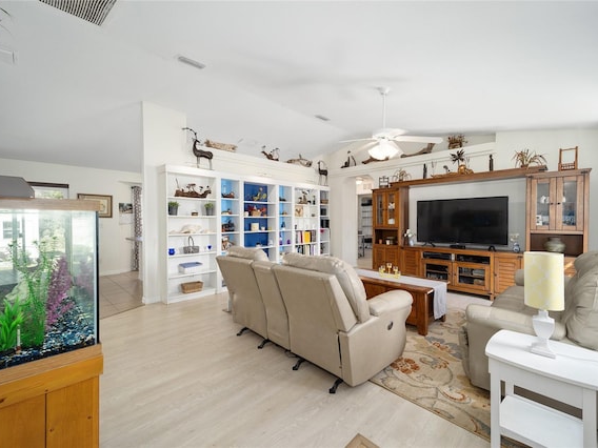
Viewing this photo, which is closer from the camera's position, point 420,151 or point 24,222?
point 24,222

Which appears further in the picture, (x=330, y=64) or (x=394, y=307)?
(x=330, y=64)

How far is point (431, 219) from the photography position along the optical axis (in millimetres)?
5432

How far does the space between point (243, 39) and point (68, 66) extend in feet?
7.36

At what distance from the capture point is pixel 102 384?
2294mm

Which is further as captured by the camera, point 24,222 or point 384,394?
point 384,394

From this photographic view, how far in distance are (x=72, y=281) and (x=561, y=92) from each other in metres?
4.65

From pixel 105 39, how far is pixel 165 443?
3.89 meters

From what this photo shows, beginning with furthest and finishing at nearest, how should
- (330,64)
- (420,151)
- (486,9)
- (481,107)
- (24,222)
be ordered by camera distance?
(420,151) → (481,107) → (330,64) → (486,9) → (24,222)

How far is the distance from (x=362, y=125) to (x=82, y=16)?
166 inches

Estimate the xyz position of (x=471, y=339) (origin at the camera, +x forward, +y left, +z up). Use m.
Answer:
(2.07, -1.29, -0.86)

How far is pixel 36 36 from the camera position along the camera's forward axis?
295 centimetres

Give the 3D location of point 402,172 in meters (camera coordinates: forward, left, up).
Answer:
(6.06, -2.26, 1.11)

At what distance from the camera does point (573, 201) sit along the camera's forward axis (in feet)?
13.3

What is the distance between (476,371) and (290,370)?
1.47 metres

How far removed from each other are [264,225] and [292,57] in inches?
151

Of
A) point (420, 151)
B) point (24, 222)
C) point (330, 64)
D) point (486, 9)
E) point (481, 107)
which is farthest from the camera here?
point (420, 151)

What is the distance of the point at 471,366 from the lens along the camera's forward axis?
2109 mm

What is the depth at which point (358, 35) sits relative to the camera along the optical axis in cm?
255

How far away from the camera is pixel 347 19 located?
2362mm

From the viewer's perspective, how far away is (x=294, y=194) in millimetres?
6688

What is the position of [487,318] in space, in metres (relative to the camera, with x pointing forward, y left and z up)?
(1.98, -1.36, -0.68)

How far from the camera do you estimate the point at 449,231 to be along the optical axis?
517cm
